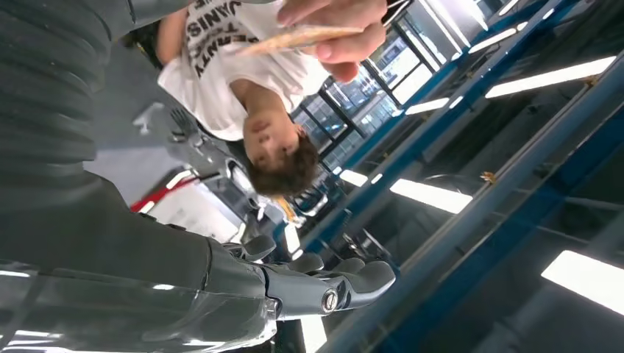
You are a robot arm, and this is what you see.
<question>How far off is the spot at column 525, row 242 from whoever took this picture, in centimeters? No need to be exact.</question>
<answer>211 centimeters.</answer>
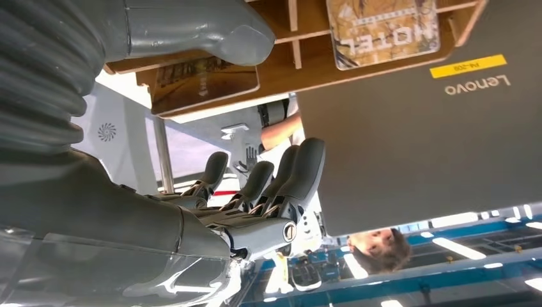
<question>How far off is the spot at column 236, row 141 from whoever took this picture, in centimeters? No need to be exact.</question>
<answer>390 centimeters.</answer>
